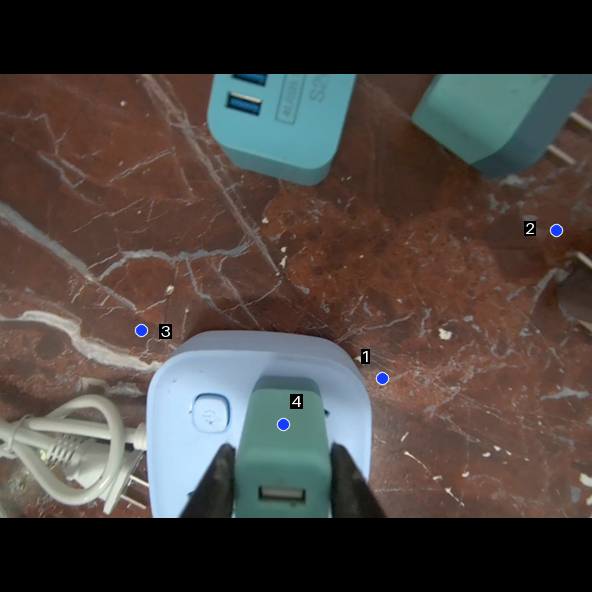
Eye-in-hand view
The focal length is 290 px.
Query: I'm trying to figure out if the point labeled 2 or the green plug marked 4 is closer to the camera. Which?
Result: The green plug marked 4, by the look of it.
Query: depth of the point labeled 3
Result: The camera is 5.9 inches from the point labeled 3.
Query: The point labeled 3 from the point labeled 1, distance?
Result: It comes to 5.0 inches.
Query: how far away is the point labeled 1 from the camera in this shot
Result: Somewhere near 6.1 inches.
